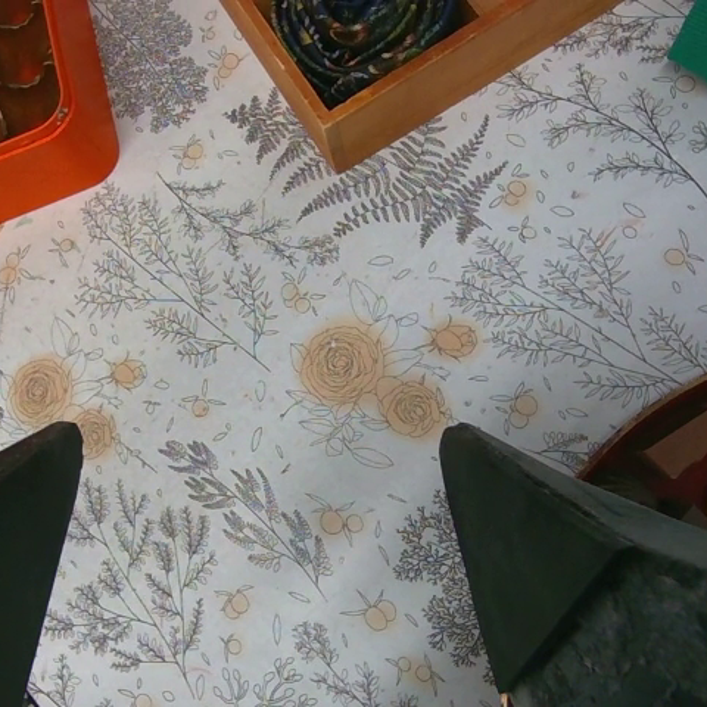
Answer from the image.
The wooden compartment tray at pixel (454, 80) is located 24.7 cm from the end effector's fingertips.
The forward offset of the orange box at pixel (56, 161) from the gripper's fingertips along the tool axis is 22.5 cm.
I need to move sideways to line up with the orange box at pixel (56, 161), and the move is 11.3 cm to the left.
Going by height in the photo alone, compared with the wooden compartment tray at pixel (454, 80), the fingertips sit lower.
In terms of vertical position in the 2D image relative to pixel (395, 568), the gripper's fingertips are further up.
